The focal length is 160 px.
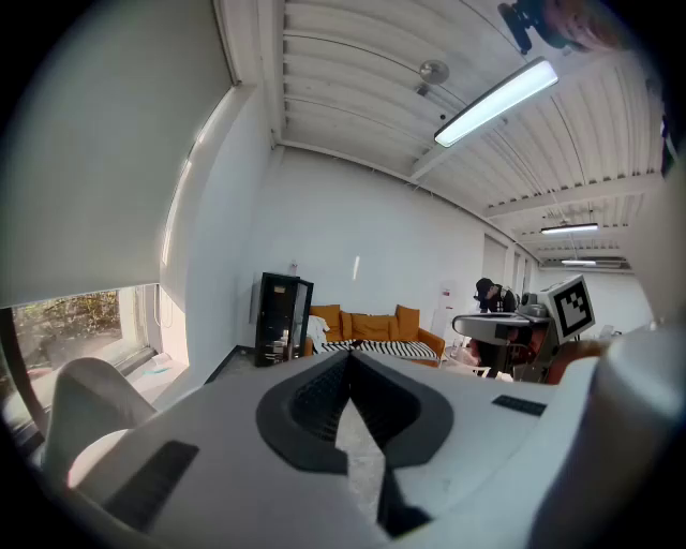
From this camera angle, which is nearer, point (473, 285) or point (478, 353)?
point (478, 353)

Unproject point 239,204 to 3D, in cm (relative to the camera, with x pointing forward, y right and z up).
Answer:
(135.3, -104.0, 67.4)

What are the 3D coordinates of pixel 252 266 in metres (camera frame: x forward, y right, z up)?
(1.790, -1.121, 0.075)

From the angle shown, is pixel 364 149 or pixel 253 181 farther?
pixel 364 149

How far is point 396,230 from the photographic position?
90.39 inches

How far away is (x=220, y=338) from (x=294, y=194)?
186.1 cm

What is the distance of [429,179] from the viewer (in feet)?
7.359

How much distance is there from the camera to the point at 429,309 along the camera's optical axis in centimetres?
249.8

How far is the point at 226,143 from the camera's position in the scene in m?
0.813

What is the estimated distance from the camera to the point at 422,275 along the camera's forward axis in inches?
96.17

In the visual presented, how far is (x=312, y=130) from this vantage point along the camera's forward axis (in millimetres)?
1678

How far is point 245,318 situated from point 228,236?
1.018 m

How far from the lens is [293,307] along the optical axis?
1608 millimetres

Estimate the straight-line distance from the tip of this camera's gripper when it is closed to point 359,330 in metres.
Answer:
1.948

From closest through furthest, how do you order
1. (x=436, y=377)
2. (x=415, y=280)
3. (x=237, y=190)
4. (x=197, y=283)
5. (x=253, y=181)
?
(x=436, y=377) → (x=197, y=283) → (x=237, y=190) → (x=253, y=181) → (x=415, y=280)

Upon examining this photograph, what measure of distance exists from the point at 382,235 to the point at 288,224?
1.275 meters

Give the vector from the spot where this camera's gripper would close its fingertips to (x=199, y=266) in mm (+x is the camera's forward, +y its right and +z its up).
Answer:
(795, -1025, 97)

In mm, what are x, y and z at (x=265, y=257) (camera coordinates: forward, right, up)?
(1855, -981, 182)

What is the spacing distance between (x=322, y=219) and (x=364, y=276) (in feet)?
3.115

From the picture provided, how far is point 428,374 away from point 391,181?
2724 millimetres

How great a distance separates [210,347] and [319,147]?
255.9 cm

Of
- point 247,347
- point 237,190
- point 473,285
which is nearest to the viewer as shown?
point 237,190

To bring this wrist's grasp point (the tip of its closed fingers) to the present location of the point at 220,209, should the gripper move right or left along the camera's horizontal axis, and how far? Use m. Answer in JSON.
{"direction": "left", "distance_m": 0.993}

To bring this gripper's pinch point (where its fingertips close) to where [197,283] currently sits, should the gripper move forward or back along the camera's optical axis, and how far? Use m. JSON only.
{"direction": "forward", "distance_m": 0.790}

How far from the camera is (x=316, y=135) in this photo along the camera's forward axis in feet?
5.802

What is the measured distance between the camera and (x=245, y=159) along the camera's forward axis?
1.188 m

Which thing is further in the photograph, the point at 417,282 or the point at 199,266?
the point at 417,282
